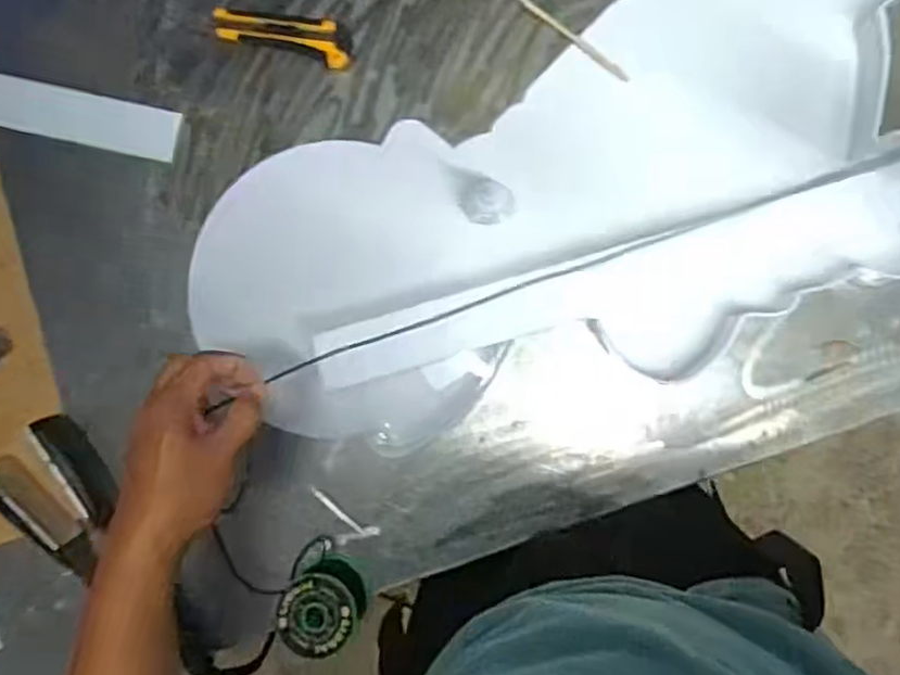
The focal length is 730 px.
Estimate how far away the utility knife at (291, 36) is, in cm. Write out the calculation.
Edges: (211, 14), (351, 52)
Actual size across the line of sight ≈ 14.1 cm
Size in pixels = √((351 − 211)² + (52 − 14)²) = 145 px
Depth = focal length × actual size / size in pixels = 730 × 14.1 / 145 = 71.0 cm
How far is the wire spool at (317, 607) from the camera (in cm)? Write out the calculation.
Edges: (324, 556), (324, 658)
Actual size across the line of sight ≈ 9.1 cm
Size in pixels = 658 − 556 = 102 px
Depth = focal length × actual size / size in pixels = 730 × 9.1 / 102 = 65.1 cm
